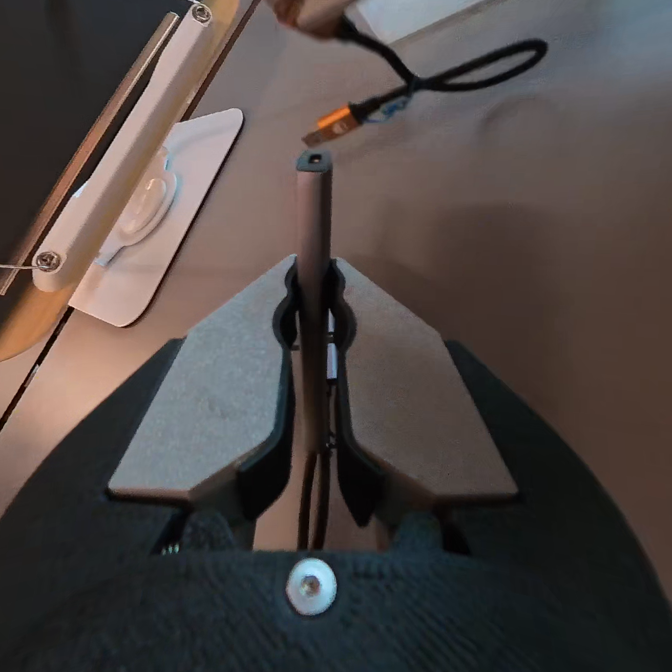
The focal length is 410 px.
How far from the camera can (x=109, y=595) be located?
5.1cm

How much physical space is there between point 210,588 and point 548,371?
0.460ft

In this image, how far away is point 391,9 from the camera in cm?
25.6

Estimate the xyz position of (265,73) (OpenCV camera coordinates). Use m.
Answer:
(-0.069, -0.254, 0.370)

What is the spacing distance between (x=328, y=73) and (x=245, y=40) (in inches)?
7.61

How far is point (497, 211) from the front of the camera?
0.621 ft

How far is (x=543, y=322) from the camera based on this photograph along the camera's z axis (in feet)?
0.533

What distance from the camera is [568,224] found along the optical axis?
0.170 metres

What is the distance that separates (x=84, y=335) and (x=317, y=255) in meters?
0.341

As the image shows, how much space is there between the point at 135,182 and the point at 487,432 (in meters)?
0.267

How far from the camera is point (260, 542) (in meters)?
0.195

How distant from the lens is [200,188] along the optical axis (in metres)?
0.347

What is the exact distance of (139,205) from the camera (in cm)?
38.5

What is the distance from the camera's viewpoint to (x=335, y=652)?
0.158 ft

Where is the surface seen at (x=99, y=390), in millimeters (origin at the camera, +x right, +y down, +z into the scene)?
(-186, 40, 317)

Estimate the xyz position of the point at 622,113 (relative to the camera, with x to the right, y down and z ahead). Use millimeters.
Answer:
(121, -96, 173)

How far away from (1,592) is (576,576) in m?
0.074

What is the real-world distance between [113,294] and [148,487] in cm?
34.5
